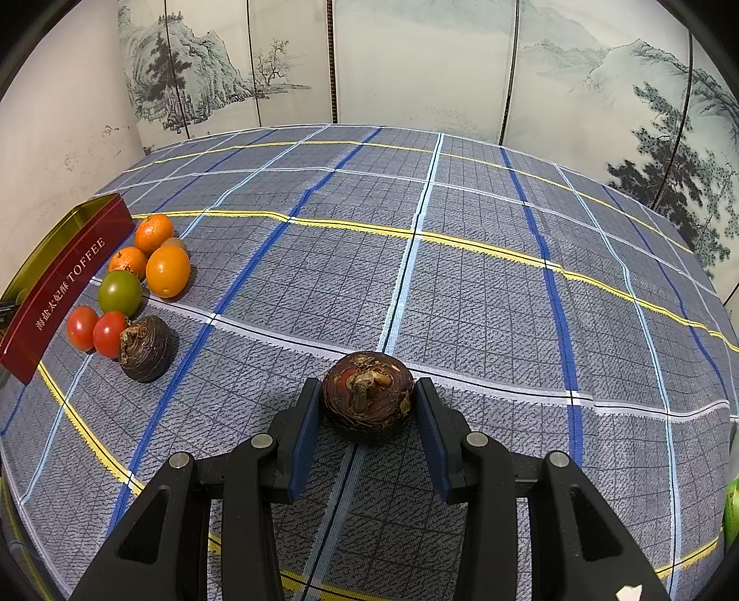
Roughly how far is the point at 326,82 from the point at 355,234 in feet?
2.58

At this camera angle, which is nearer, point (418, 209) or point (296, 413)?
point (296, 413)

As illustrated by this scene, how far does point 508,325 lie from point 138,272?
269 mm

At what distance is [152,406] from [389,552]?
0.453 feet

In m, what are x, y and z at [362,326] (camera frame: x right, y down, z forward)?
(-0.002, 0.006, 0.152)

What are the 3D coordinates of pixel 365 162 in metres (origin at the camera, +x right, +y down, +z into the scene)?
(-0.001, -0.177, 0.300)

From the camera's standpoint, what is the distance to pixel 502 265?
0.599 ft

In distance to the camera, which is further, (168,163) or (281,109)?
(281,109)

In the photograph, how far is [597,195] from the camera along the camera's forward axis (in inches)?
11.74

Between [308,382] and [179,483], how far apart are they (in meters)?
0.07

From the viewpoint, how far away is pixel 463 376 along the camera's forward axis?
131 mm

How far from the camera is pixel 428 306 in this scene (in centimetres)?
16.0

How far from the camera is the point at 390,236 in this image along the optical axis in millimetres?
203

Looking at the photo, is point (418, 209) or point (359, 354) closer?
point (359, 354)

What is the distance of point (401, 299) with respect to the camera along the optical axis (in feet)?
0.54

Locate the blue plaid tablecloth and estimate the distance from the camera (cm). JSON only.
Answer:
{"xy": [462, 278], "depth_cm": 17.5}

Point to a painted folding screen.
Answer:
(416, 60)

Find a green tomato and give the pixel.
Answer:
(120, 292)

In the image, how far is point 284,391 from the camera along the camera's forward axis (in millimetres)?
128

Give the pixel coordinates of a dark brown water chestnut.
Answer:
(367, 391)

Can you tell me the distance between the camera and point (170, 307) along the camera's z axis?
162 millimetres
